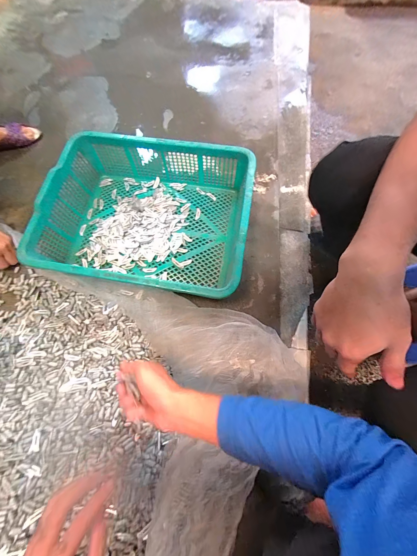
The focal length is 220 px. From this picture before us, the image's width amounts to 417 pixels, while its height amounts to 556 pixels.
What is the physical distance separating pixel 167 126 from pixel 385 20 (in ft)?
4.367

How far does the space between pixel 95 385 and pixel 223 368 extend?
0.850ft

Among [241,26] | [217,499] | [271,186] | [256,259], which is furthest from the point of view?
[241,26]

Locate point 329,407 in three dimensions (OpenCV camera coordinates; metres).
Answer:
(0.325, 0.348, 0.594)

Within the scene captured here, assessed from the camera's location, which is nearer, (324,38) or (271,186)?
(271,186)

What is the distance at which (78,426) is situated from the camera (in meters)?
0.410

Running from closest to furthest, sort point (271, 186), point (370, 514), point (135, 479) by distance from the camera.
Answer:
point (370, 514) < point (135, 479) < point (271, 186)

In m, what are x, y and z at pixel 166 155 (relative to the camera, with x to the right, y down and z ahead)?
(-0.109, -0.319, 0.575)

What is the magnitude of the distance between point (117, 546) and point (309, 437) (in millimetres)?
432

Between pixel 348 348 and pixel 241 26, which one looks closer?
pixel 348 348

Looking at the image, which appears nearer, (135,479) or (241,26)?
(135,479)

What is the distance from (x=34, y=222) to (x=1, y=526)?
0.549m

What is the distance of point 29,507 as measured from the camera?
0.370 m

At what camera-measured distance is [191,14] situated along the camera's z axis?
0.916 metres

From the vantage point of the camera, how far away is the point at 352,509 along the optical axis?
0.514ft

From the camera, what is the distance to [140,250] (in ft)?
1.884

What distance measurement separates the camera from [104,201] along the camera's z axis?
63.7 cm

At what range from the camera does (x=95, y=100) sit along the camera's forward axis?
29.75 inches

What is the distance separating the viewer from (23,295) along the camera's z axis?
557 mm

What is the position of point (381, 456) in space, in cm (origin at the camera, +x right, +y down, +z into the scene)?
(14.7, 15.2, 18.8)

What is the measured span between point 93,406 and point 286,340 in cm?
42.6

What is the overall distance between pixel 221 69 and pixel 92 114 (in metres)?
0.501

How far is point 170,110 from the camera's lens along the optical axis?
28.96 inches
